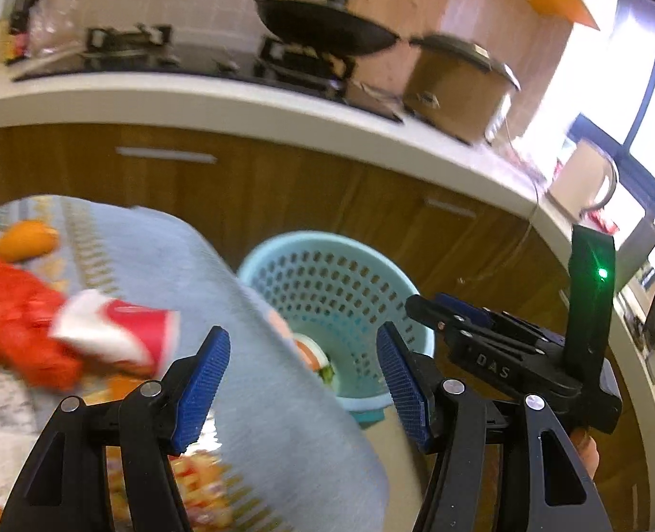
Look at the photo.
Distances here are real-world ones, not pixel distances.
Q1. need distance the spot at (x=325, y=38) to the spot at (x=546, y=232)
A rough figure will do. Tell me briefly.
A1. It's about 613 mm.

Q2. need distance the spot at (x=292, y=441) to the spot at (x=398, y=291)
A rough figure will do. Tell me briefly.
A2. It's about 307 mm.

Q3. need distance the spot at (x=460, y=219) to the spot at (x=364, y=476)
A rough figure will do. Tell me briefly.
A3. It's about 515 mm.

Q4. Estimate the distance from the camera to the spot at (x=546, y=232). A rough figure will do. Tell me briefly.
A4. Around 527 mm.

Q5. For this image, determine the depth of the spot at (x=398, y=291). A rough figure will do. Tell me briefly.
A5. 448 mm.

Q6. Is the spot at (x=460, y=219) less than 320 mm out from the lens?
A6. nope

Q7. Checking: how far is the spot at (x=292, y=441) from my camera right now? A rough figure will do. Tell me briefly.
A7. Around 187 mm.

